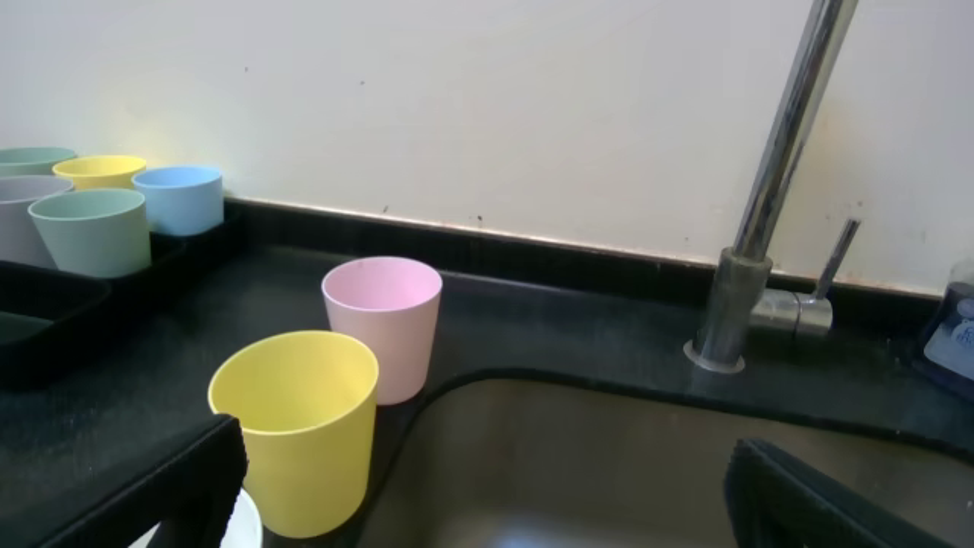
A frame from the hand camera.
Input: Sliding the yellow cup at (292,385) straight sideways out of the frame, which way is the longer trip, right or left?
Output: right
Input: Gripper's leading side when heading for the yellow cup, camera view: right or left?
Output: left
Input: Ignoring the half of the frame that the faucet is missing from, which half remains to look at, left or right?
Output: right
